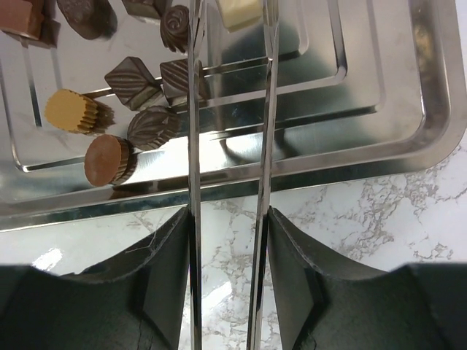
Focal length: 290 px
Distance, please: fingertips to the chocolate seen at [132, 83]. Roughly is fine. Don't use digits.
Four inches.
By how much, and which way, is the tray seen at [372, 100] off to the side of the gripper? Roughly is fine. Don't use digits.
Four inches to the right.
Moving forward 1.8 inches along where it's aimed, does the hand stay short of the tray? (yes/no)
Yes.
